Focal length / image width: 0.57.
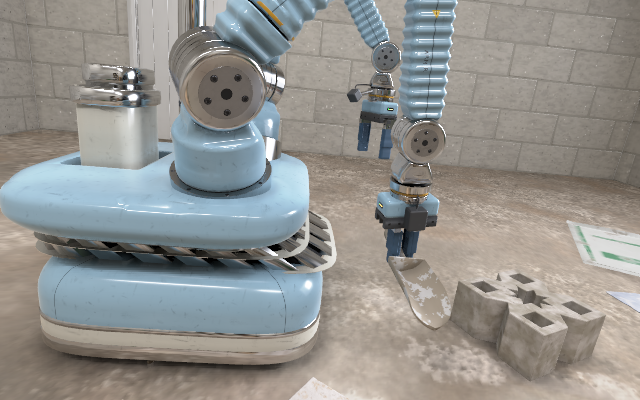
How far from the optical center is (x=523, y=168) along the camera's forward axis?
287.7 cm

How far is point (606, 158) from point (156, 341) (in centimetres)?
340.2

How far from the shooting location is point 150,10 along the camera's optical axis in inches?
96.69

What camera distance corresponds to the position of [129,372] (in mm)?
615

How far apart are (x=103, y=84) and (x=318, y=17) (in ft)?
7.08

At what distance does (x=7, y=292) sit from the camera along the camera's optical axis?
2.594 ft

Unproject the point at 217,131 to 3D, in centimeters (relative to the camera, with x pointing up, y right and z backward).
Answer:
(9.4, -14.1, -51.6)

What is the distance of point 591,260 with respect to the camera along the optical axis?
4.177ft

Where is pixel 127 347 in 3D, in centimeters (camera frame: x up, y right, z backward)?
(-23.9, -31.2, -60.7)

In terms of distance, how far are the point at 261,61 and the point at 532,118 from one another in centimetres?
284.2

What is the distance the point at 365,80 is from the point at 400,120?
216.9cm

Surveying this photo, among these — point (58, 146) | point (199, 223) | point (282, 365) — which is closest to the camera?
point (199, 223)

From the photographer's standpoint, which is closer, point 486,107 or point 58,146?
point 58,146

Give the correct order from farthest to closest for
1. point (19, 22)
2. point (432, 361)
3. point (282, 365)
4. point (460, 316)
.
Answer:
point (19, 22) → point (460, 316) → point (432, 361) → point (282, 365)

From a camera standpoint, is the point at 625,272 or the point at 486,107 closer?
the point at 625,272

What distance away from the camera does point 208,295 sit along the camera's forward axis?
59.7cm

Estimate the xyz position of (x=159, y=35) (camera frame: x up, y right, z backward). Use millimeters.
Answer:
(1099, -1072, -2502)

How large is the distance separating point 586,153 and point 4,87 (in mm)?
4036

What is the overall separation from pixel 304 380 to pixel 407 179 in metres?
0.38

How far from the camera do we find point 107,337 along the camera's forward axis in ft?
1.97

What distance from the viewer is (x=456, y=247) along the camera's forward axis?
127.8 centimetres

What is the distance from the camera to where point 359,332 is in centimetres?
77.7

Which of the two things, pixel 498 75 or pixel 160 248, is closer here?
pixel 160 248
